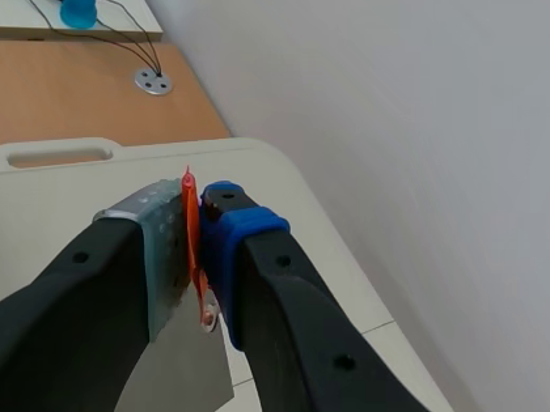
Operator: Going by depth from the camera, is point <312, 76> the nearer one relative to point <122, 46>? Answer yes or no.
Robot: Yes.
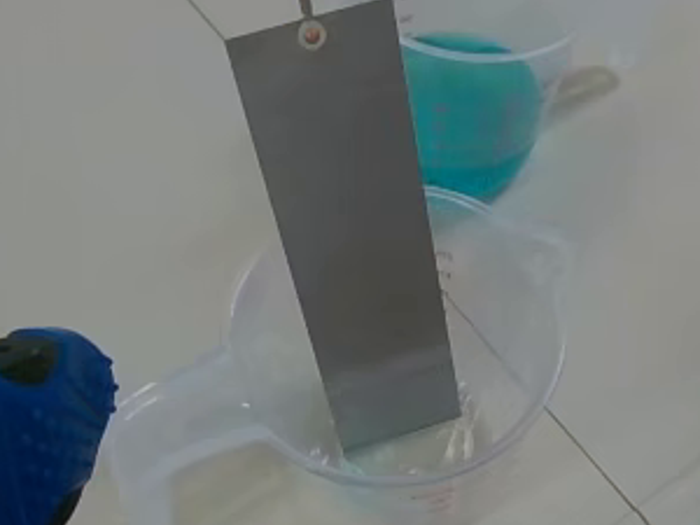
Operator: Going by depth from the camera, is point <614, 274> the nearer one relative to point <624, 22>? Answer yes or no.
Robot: Yes.
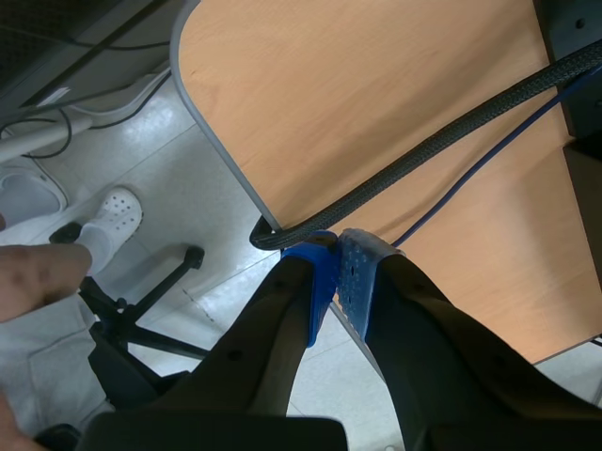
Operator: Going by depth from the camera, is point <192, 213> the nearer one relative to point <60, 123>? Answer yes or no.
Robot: No.
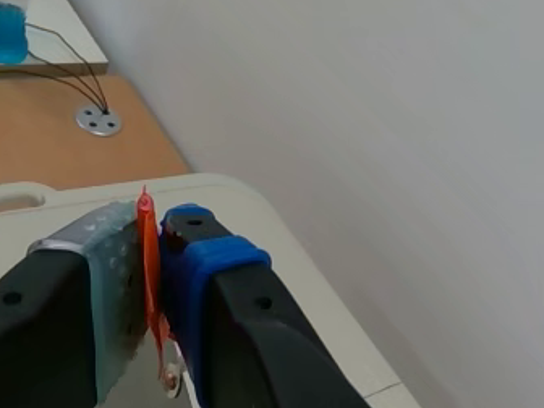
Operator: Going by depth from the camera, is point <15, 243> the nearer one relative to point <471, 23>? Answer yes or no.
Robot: Yes.
